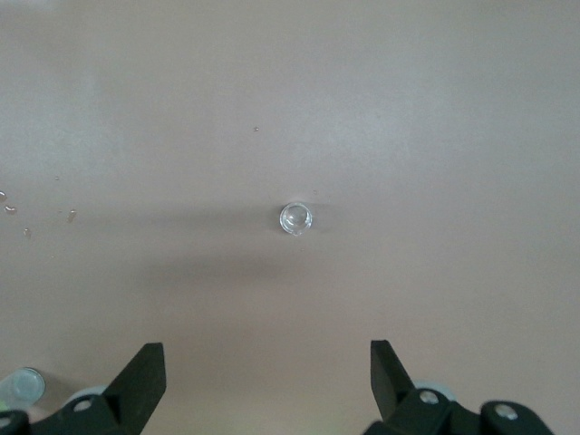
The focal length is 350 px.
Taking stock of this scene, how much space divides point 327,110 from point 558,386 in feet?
2.21

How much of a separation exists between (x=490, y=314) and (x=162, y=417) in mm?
661

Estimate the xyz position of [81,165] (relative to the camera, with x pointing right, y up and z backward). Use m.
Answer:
(-0.375, 0.095, -0.618)

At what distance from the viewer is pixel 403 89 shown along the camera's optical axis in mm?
586

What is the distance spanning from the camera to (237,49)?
583mm

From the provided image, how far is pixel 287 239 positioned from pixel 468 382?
17.35 inches

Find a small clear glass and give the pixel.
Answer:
(296,218)

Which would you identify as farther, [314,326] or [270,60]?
[314,326]

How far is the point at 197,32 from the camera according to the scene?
1.903ft

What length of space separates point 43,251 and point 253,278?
1.293ft

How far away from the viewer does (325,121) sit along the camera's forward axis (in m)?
0.60

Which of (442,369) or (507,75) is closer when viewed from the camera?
(507,75)

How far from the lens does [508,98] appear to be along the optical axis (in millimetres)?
584

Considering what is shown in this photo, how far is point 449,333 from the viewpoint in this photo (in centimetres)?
64.8

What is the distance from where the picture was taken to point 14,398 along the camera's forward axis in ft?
2.19

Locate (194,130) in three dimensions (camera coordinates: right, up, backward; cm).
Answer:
(-16.9, 15.3, -60.4)

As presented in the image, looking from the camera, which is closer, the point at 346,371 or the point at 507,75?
the point at 507,75

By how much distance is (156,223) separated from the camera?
631 mm
